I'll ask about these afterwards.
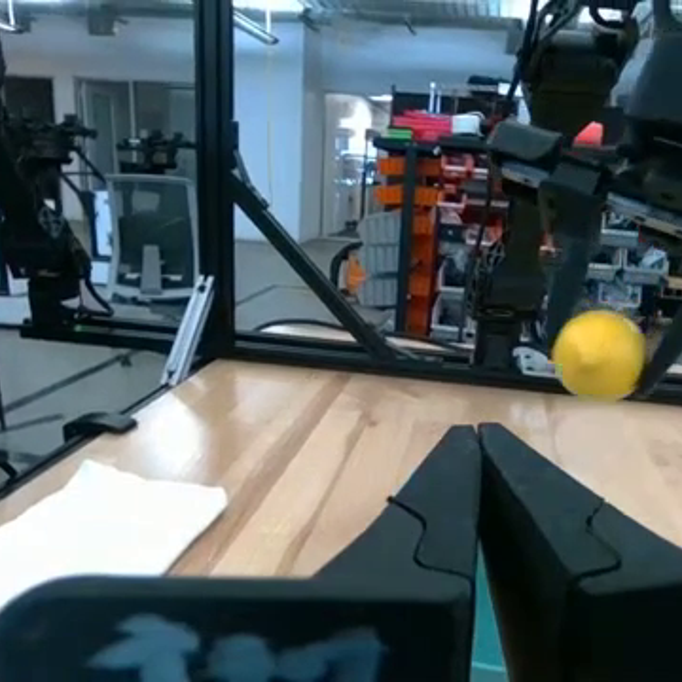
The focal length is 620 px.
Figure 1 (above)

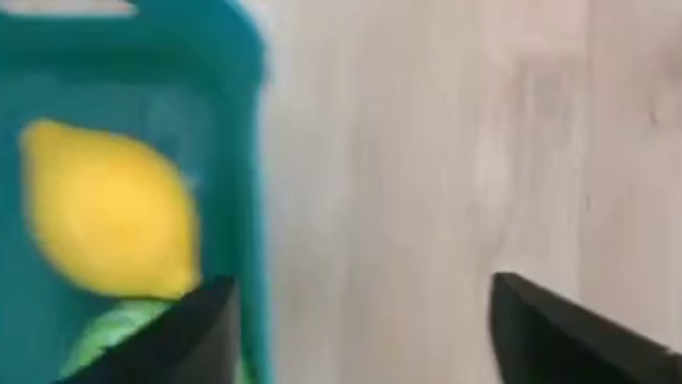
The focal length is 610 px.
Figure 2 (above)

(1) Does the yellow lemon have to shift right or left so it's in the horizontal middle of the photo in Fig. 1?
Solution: left
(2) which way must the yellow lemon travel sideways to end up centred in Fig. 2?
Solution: right
